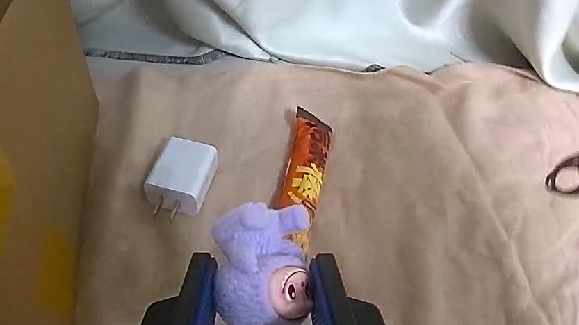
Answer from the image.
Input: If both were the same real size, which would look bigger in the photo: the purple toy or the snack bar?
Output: the purple toy
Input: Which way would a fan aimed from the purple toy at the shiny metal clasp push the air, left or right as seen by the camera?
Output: right
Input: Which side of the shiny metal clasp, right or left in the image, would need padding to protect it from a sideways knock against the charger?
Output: left
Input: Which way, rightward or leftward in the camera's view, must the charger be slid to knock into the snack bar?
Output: rightward
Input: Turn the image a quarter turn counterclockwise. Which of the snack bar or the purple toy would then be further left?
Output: the snack bar
